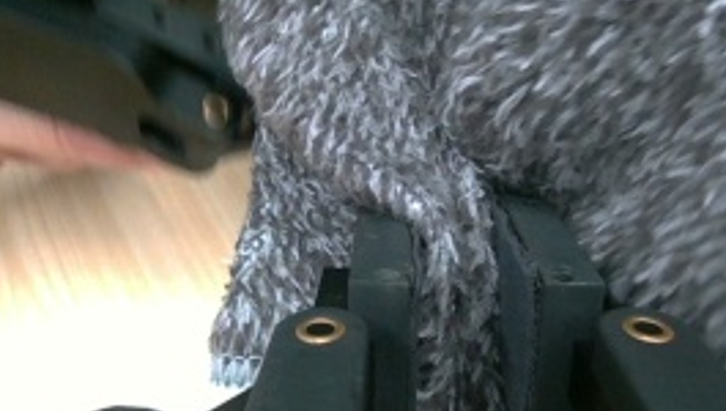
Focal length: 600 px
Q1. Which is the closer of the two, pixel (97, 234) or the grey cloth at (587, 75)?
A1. grey cloth at (587, 75)

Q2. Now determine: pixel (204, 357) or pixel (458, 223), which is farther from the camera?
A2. pixel (204, 357)

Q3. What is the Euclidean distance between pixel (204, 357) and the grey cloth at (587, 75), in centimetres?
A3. 14.5

